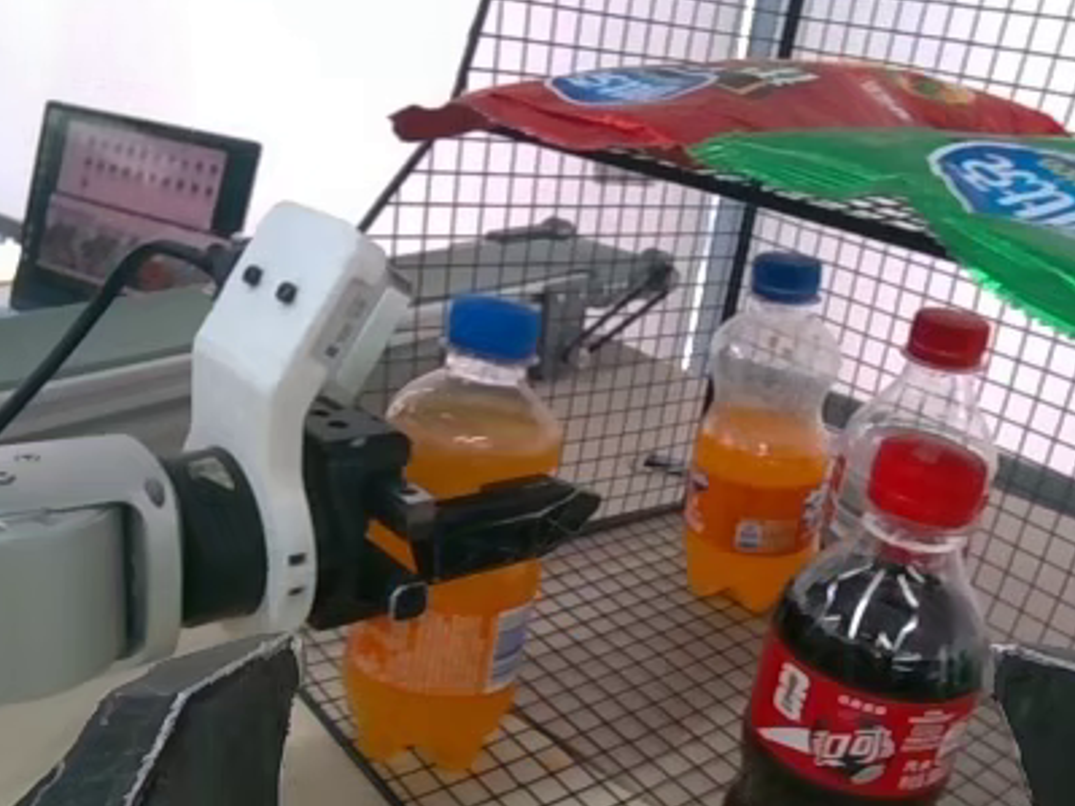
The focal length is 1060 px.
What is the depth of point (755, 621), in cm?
47.6
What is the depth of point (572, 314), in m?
0.722
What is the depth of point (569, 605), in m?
0.473
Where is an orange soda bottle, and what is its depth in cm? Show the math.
Location: (761, 459)
Endpoints: (739, 602), (792, 253)
Apparent size = √((792 - 739)² + (602 - 253)²) = 353 px
True size ≈ 15.1 cm
Depth = focal length · true size / apparent size = 1060 · 15.1 / 353 = 45.3 cm
